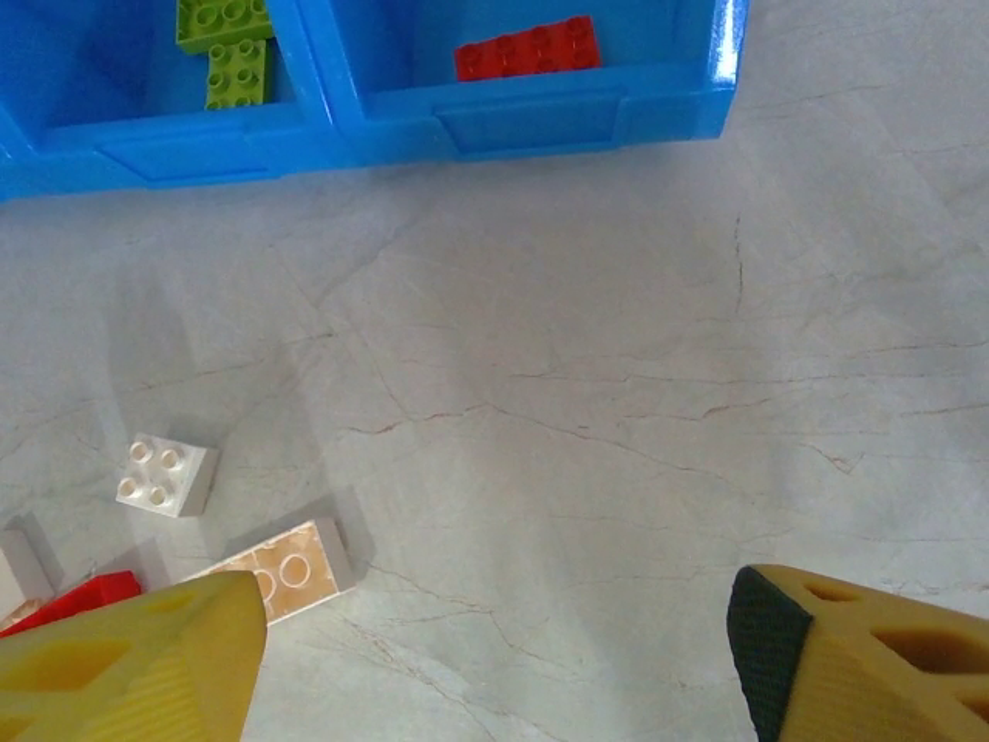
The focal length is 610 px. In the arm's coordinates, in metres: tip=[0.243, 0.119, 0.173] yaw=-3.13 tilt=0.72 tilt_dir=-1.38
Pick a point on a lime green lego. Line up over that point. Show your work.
Lime green lego: pixel (238, 81)
Going straight down, the gripper lands at: (557, 553)
Error right in the picture ≈ -0.149 m
Error up in the picture ≈ 0.229 m
Picture right, in the arm's axes = (cos(yaw), sin(yaw)) = (cos(-3.13), sin(-3.13)) = (-1.000, -0.012)
Picture up, in the arm's axes = (-sin(yaw), cos(yaw)) = (0.012, -1.000)
Move = error right · picture right + error up · picture up = -0.149 · (-1.000, -0.012) + 0.229 · (0.012, -1.000) = (0.152, -0.227) m
Goal = tip + move = (0.243, 0.119) + (0.152, -0.227) = (0.395, -0.108) m
Distance to move = √(0.152² + (-0.227)²) = 0.273 m
Lined up before moving (within 0.02 m)? 0.273 ≥ 0.02, so no
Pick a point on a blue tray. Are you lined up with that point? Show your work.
Blue tray: pixel (101, 93)
Going straight down, the gripper lands at: (557, 553)
Error right in the picture ≈ -0.216 m
Error up in the picture ≈ 0.223 m
Picture right, in the arm's axes = (cos(yaw), sin(yaw)) = (cos(-3.13), sin(-3.13)) = (-1.000, -0.012)
Picture up, in the arm's axes = (-sin(yaw), cos(yaw)) = (0.012, -1.000)
Move = error right · picture right + error up · picture up = -0.216 · (-1.000, -0.012) + 0.223 · (0.012, -1.000) = (0.219, -0.220) m
Goal = tip + move = (0.243, 0.119) + (0.219, -0.220) = (0.462, -0.101) m
Distance to move = √(0.219² + (-0.220)²) = 0.310 m
Lined up (within 0.02 m)? 0.310 ≥ 0.02, so no
